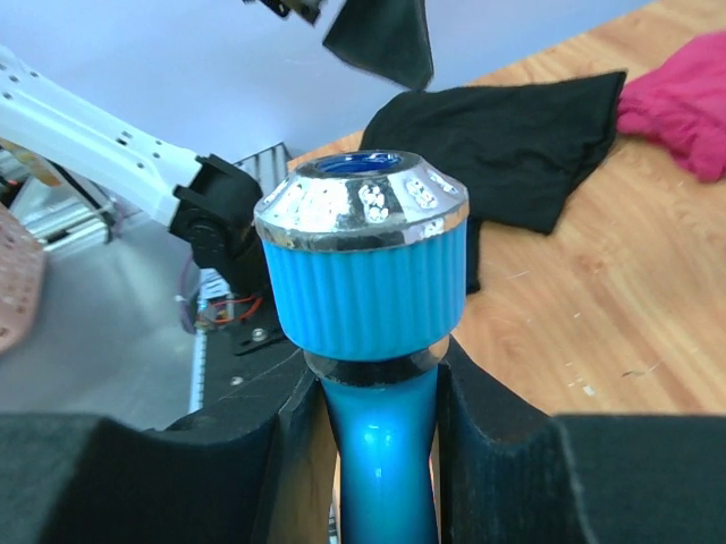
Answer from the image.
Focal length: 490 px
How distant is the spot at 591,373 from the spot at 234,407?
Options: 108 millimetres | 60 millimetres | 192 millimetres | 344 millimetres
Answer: 344 millimetres
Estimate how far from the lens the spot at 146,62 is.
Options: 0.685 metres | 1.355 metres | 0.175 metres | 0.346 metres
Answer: 0.685 metres
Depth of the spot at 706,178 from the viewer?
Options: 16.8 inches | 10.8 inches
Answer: 16.8 inches
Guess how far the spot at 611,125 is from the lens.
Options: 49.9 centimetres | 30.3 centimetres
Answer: 49.9 centimetres
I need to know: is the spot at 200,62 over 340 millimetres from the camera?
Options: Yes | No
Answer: Yes
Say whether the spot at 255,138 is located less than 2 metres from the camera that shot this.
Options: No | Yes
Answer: Yes
